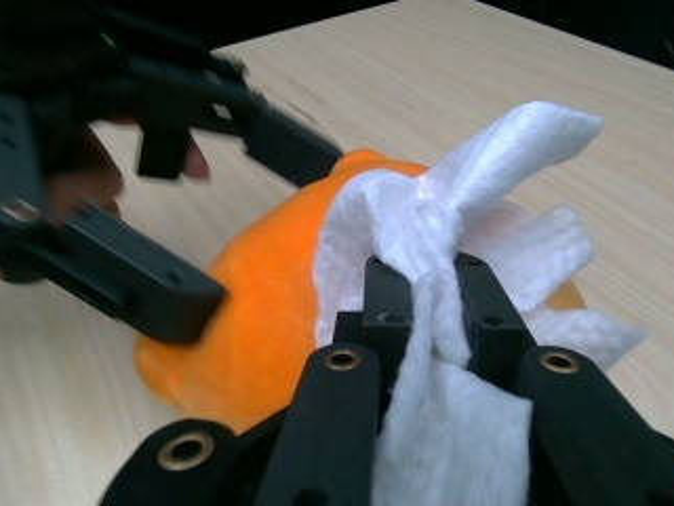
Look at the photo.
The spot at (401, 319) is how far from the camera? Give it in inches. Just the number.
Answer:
3.1
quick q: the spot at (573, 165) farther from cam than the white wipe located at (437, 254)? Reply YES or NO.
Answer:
YES
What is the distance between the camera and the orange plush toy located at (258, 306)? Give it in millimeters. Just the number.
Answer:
107
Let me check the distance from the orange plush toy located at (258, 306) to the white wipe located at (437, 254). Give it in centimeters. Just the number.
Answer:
4.2
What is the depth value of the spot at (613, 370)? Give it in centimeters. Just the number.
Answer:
20.9
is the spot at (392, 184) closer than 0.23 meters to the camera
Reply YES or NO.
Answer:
YES
